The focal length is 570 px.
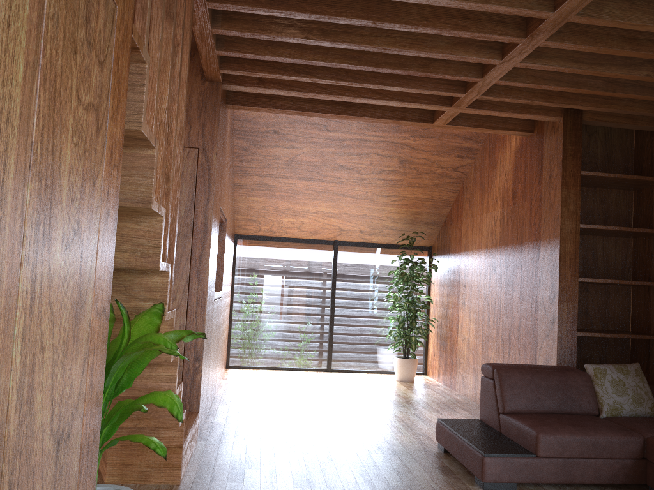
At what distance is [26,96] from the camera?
0.76 metres

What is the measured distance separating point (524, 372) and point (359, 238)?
11.4 feet

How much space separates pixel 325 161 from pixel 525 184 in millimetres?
2006

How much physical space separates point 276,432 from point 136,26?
2.92 meters

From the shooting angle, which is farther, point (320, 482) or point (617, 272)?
point (617, 272)

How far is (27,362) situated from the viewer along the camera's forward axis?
2.68ft

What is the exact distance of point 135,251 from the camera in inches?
72.2

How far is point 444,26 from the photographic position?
277cm

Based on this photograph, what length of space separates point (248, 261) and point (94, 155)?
561 centimetres

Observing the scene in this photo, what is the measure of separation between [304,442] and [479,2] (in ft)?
8.94

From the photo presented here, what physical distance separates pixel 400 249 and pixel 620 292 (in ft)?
9.35

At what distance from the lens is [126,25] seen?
1241 millimetres

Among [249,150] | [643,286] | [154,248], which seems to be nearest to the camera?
[154,248]

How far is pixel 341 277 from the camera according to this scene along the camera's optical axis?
22.2 feet

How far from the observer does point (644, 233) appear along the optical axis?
411 cm

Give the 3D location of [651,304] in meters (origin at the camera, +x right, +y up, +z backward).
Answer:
(2.35, -0.42, -4.22)

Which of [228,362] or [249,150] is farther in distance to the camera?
[228,362]

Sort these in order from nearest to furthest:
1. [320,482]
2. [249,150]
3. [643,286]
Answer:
[320,482] → [643,286] → [249,150]

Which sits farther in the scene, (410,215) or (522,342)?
(410,215)

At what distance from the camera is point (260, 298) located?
663cm

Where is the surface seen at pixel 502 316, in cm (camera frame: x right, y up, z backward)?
(141, -58, -479)

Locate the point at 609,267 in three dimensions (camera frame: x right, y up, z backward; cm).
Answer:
(214, -15, -444)

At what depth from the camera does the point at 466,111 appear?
4.00m
